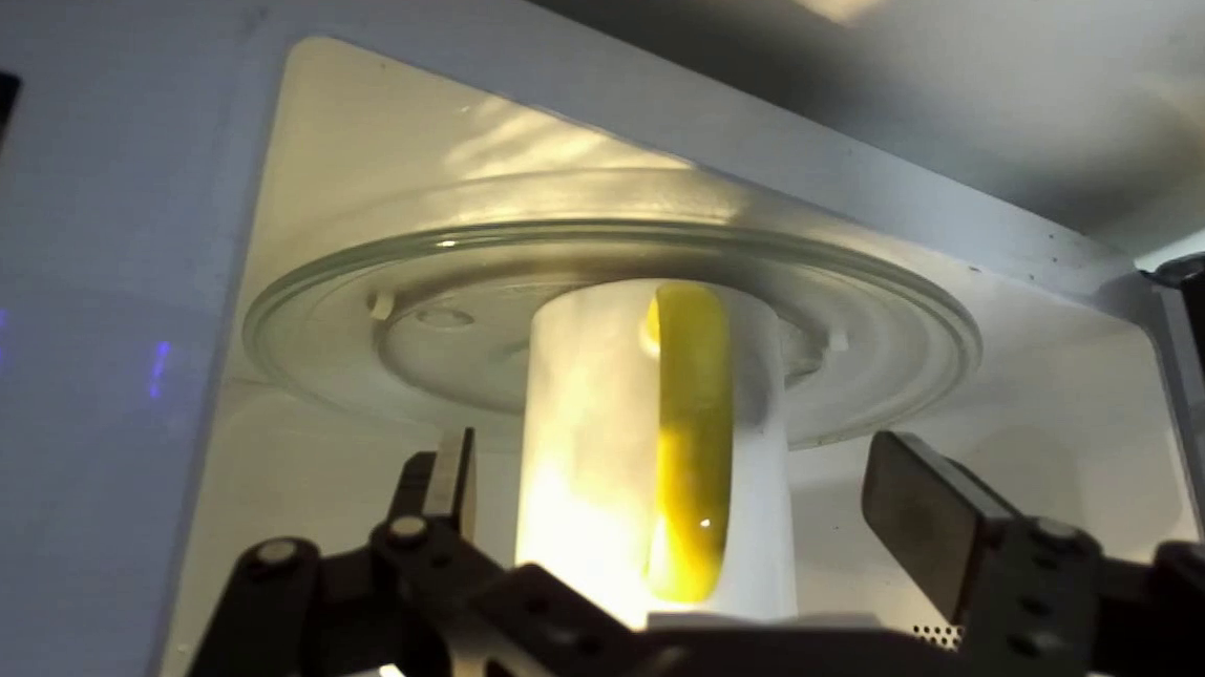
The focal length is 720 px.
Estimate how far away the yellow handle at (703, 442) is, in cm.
16.1
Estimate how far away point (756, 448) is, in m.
0.198
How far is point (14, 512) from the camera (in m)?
0.095
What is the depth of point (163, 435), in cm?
10.5
